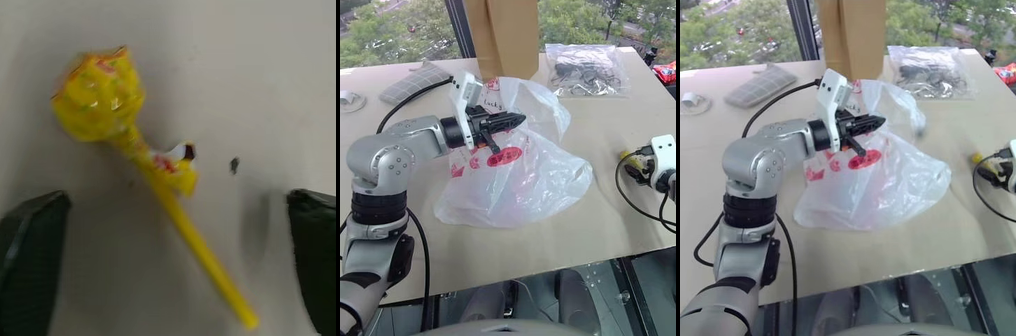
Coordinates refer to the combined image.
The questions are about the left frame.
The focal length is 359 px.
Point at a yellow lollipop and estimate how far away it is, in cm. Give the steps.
Position in the image: (130, 143)
Opposite edges: (76, 62), (257, 322)
Span in pixels = sqrt((257 - 76)^2 + (322 - 62)^2) = 317 px
Physical span ≈ 8.5 cm
Depth = focal length * physical span / span in pixels = 359 * 8.5 / 317 = 9.6 cm
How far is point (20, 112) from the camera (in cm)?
10.0
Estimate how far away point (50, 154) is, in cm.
9.9
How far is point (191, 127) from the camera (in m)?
0.108
